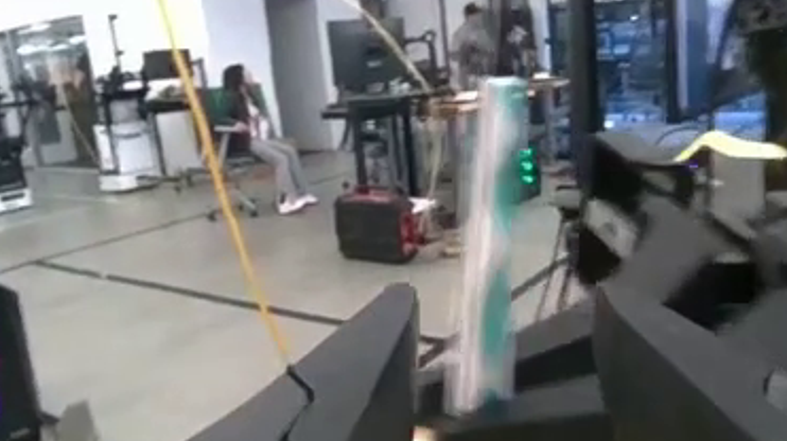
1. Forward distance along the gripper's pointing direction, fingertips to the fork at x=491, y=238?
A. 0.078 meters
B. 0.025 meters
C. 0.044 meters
B
